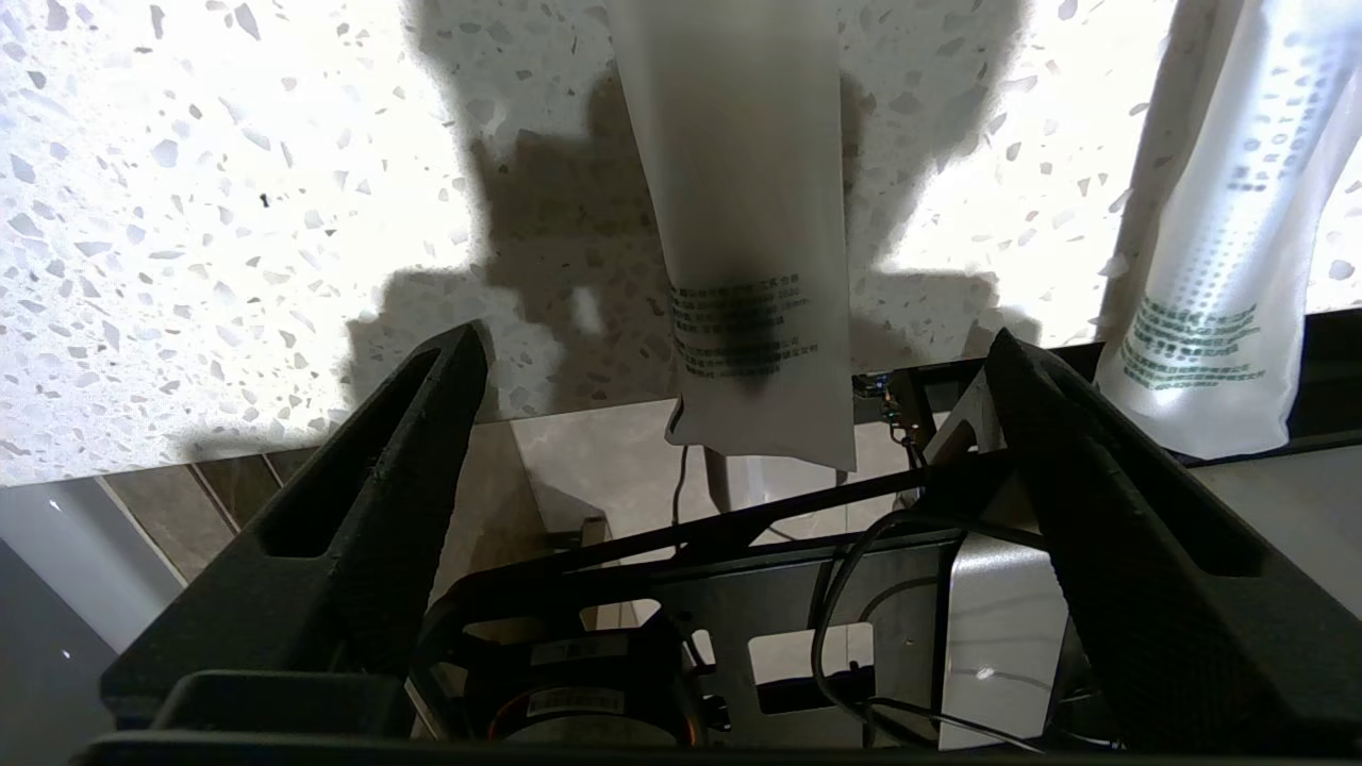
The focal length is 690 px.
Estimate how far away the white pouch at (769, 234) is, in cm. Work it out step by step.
Physical size ≈ 2.9 cm
Edges: (661, 239), (843, 231)
Size in the image = √((843 − 661)² + (239 − 231)²) = 182 px
Distance = focal length × physical size / size in the image = 690 × 2.9 / 182 = 11.0 cm
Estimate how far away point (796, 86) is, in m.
0.101
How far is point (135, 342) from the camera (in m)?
0.129
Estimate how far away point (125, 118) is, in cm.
10.7
